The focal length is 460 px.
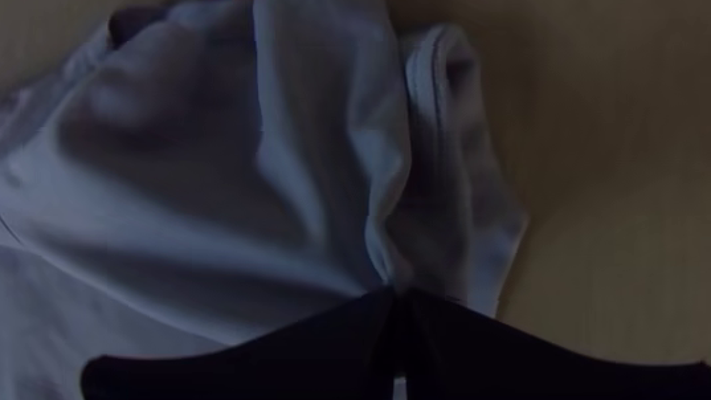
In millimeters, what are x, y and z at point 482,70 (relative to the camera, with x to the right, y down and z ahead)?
(48, -49, 164)

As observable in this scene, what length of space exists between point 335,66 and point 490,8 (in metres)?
0.078

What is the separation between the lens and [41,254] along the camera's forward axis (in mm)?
158

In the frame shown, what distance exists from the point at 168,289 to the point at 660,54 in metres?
0.215

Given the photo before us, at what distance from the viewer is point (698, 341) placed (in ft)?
0.486

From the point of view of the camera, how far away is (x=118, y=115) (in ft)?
0.466

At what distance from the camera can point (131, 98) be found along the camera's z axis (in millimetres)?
142

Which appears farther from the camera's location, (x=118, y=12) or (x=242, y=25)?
(x=118, y=12)

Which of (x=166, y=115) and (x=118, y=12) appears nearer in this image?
(x=166, y=115)

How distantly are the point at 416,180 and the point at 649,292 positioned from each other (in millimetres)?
110

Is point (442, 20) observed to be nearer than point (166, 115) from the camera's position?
No

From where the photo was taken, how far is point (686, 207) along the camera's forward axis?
0.500 feet

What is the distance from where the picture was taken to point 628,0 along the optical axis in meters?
0.159

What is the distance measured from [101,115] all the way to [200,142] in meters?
0.040

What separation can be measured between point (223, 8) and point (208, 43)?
0.014 m

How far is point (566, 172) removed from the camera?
0.521 ft

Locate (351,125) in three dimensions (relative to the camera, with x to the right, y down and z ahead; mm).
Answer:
(-1, -21, 129)

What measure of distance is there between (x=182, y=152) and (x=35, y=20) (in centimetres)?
15.0

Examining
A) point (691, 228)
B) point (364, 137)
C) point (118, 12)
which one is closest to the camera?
point (364, 137)

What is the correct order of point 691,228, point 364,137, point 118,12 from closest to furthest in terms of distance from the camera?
point 364,137 → point 691,228 → point 118,12

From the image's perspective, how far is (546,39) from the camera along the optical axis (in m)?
0.162

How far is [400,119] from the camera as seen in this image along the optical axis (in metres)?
0.125

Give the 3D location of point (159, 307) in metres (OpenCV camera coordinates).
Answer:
(-0.069, 0.038, 0.146)
